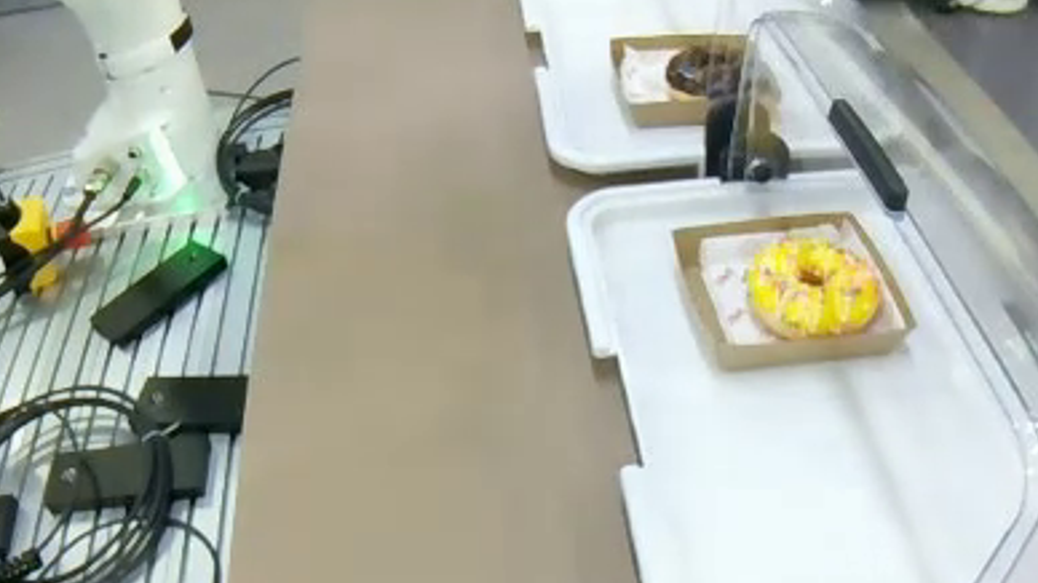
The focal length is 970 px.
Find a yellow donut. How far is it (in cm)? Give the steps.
Pixel: (814, 290)
Edge pixels: (751, 293), (879, 281)
Size in the image = sqrt((879 - 751)^2 + (293 - 281)^2) = 129 px
True size: about 9.2 cm
Distance = focal length * true size / size in the image = 970 * 9.2 / 129 = 69.2 cm
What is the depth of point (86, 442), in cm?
81.7
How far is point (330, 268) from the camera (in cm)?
74.1
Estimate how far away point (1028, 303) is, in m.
0.406
